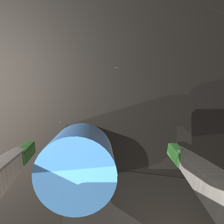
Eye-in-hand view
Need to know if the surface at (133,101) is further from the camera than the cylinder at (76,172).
Yes
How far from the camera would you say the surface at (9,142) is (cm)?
I'd estimate 14.4 centimetres.
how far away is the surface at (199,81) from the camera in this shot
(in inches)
About 6.0 inches.
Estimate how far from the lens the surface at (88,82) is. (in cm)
Depth: 14.4 centimetres.
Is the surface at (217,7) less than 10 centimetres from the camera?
No
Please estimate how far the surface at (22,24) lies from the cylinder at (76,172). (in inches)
Around 5.0 inches.
